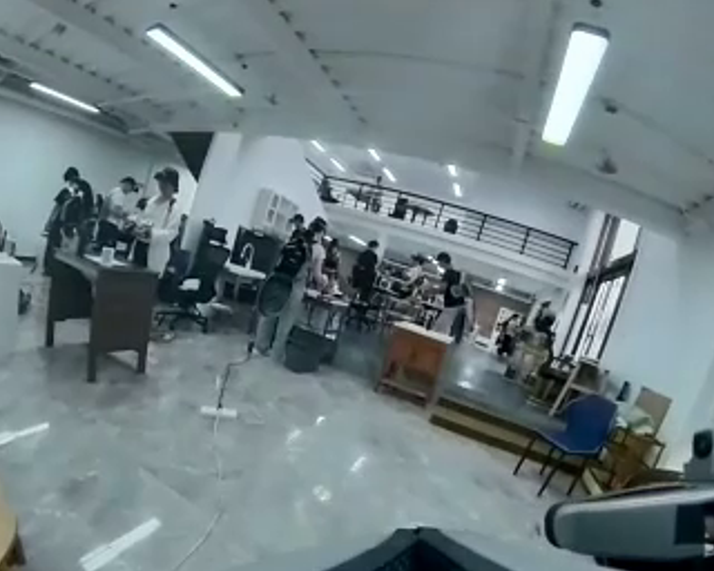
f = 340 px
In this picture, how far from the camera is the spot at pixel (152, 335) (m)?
3.187
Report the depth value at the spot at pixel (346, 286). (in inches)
196.6
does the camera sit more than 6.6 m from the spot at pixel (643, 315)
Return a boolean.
False
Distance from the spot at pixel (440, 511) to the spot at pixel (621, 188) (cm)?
346.3
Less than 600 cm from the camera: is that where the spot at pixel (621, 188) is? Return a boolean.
True
